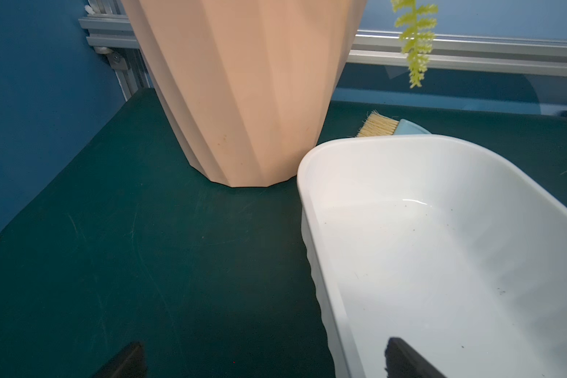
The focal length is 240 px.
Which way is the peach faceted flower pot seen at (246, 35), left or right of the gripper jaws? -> left
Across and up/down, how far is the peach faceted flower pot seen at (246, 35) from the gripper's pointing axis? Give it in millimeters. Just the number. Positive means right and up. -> -12, 102
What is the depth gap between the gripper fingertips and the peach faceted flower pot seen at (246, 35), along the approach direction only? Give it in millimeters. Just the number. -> 102
